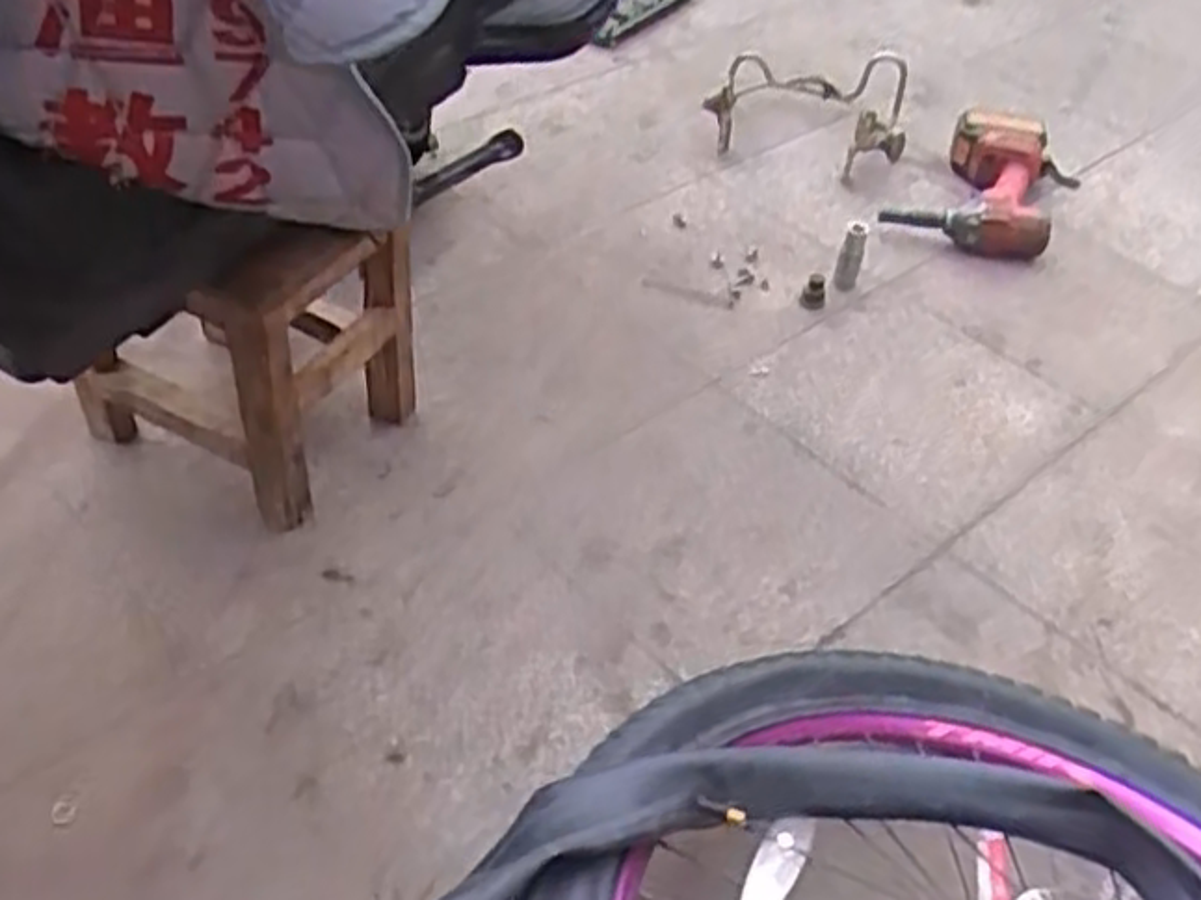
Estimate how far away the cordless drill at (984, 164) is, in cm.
153.4
